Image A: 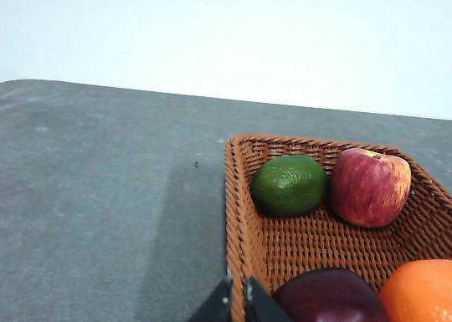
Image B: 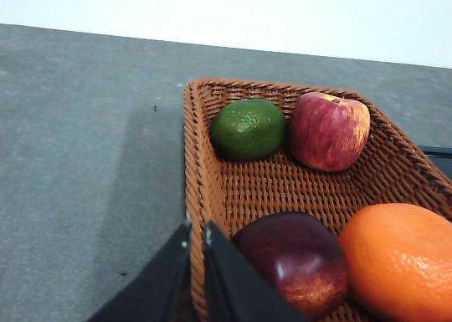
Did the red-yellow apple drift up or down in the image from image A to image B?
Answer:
Up
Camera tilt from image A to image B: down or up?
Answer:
Down
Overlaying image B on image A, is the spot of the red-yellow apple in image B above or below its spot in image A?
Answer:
Above
